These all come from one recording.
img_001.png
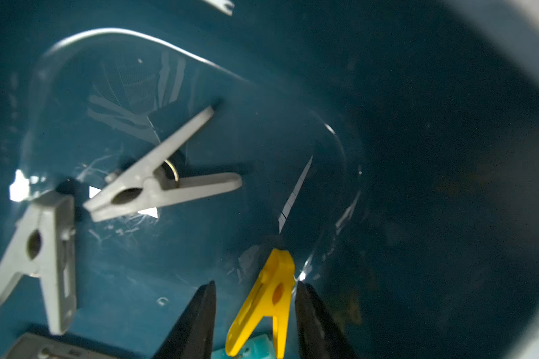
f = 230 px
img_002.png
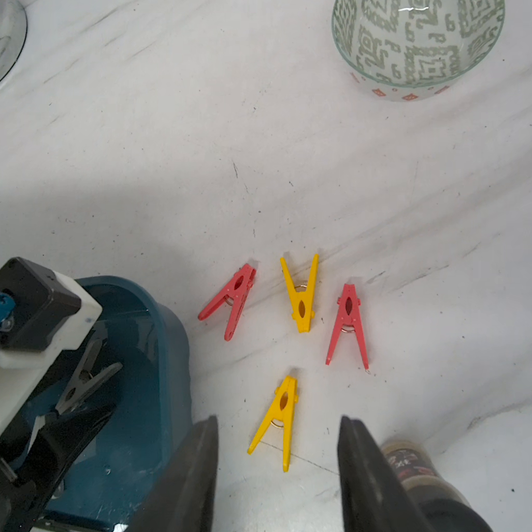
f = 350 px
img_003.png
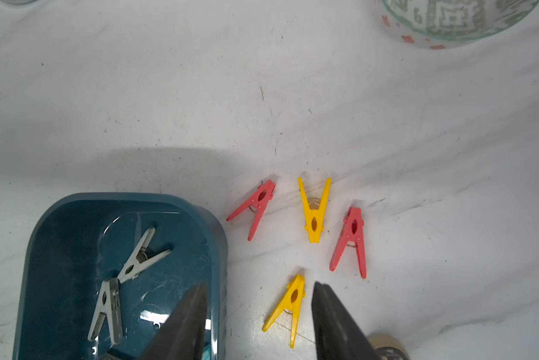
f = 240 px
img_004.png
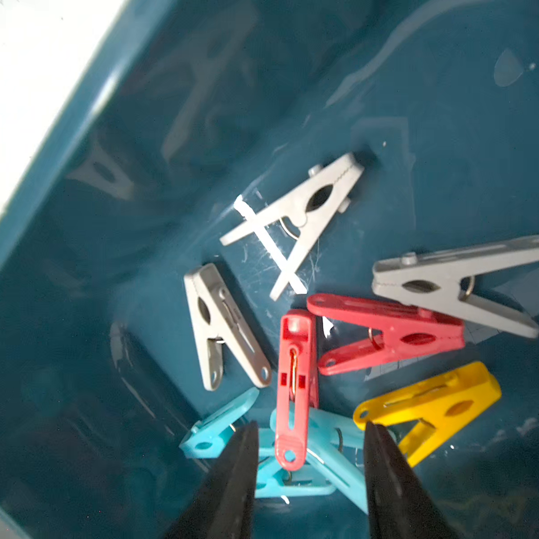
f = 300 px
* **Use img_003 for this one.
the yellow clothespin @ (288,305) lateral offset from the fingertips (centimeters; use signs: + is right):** 2
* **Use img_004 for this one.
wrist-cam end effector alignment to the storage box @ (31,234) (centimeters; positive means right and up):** (-7, 6)
